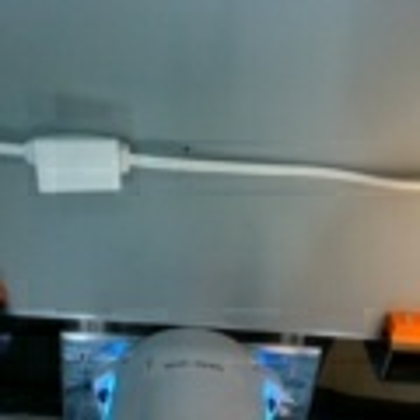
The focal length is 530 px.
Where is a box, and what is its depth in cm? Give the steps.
Pixel: (78, 162)
Edges: (29, 164), (127, 164)
Apparent size = 127 − 29 = 98 px
Real size ≈ 5.2 cm
Distance from the camera = focal length × real size ÷ apparent size = 530 × 5.2 ÷ 98 = 28.1 cm
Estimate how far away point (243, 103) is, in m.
0.304
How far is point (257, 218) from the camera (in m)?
0.337
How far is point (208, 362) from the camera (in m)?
0.474
